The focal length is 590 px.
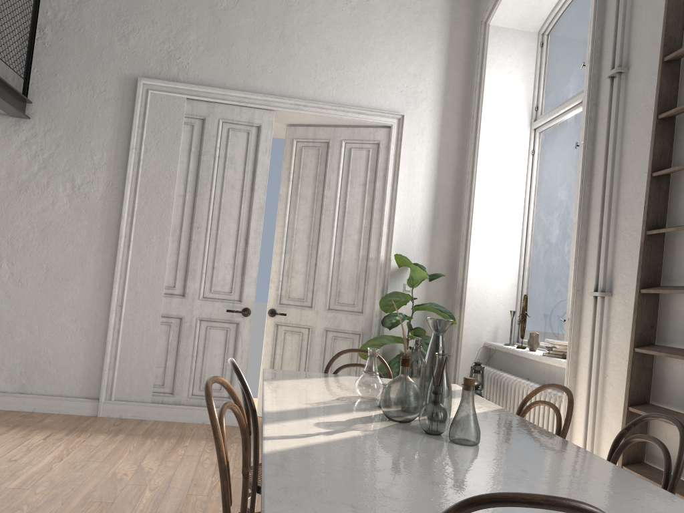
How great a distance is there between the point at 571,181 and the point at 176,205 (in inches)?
129

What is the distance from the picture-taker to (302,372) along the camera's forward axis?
128 inches

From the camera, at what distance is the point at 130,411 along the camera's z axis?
5.03 meters

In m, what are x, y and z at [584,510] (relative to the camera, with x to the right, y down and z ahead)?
(0.41, 0.42, 1.00)

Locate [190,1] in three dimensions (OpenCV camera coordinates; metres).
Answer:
(-1.35, -2.32, 5.28)

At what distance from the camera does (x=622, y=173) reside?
299 cm

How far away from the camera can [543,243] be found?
488cm

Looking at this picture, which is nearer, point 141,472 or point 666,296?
point 666,296

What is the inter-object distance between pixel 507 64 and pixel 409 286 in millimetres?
2166

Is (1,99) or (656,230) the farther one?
(1,99)

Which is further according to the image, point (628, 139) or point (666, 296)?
point (628, 139)

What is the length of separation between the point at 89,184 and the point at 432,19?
3.45 m

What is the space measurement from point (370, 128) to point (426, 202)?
87 cm

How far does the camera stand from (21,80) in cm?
506

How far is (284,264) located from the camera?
18.6ft

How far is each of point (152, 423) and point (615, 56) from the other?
14.1ft

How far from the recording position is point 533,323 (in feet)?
16.1

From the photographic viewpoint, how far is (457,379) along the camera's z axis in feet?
16.7

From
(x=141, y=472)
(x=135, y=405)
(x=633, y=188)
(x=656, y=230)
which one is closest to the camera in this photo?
(x=656, y=230)

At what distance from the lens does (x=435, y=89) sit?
18.2 ft

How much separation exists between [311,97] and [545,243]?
7.93ft

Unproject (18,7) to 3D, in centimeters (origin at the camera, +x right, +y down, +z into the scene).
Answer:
(-278, -218, 508)

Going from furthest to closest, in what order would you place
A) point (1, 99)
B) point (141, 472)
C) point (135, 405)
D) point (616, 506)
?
point (135, 405) → point (1, 99) → point (141, 472) → point (616, 506)
